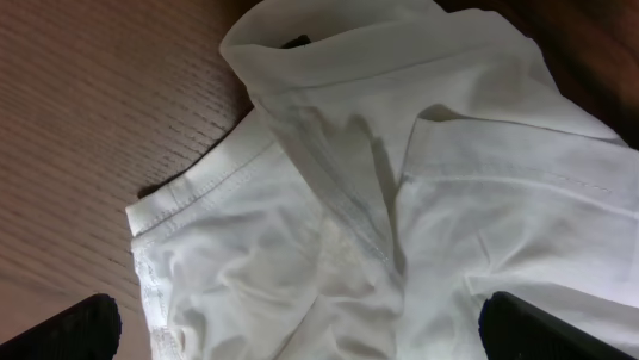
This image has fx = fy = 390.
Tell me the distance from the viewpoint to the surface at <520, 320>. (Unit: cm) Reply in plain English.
The z-distance from the camera to the surface at <520, 320> is 8.2 cm.

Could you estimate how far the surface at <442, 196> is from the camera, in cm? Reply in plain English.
The distance between the lens and the surface at <442, 196> is 14.0 cm.

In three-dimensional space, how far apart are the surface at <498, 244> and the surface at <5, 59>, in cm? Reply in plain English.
As the crow flies, the surface at <498, 244> to the surface at <5, 59> is 20.0 cm.

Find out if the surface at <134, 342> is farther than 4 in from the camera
yes

